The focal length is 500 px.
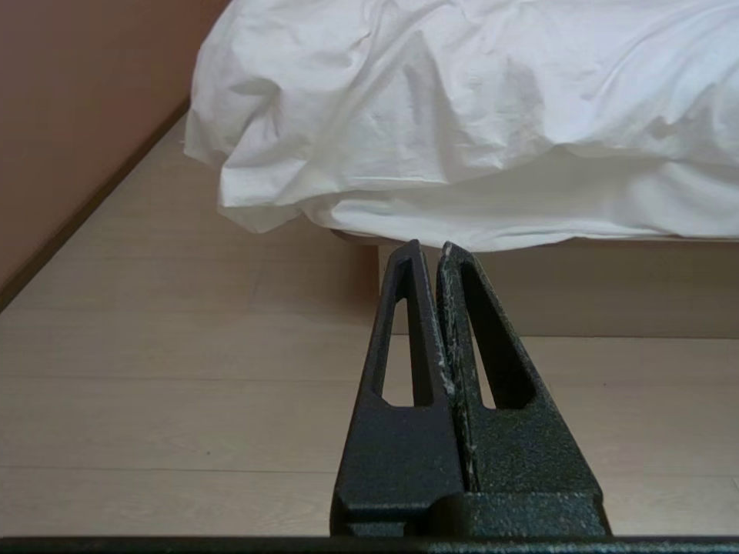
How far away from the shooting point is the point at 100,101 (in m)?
1.544

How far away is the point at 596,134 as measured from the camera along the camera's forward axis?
0.644 meters

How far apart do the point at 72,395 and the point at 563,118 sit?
1.000 metres

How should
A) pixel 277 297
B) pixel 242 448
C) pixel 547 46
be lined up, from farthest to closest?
pixel 277 297, pixel 242 448, pixel 547 46

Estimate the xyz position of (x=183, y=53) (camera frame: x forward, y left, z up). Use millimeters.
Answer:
(2060, 752, 909)

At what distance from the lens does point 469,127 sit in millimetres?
700

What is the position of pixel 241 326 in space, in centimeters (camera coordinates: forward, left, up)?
(111.7, 28.1, -11.0)

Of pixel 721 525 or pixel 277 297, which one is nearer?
pixel 721 525

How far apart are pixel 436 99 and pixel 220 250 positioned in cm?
82.6

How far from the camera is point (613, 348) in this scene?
1051mm

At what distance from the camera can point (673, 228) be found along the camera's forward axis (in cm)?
78.9

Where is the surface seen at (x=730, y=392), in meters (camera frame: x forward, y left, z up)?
(0.958, -0.736, -0.235)

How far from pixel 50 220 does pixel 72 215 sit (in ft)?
0.266

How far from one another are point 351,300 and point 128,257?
61.8cm

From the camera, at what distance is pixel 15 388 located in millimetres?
1005

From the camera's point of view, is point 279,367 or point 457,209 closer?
point 457,209

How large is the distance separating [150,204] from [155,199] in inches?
0.94

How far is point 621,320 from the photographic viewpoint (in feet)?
3.417

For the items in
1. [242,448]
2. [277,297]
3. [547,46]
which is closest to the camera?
[547,46]

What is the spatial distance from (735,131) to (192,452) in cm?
100.1

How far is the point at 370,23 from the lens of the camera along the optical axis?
0.703 metres

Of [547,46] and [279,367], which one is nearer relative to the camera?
[547,46]

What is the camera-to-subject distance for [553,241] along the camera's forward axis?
80.0 centimetres
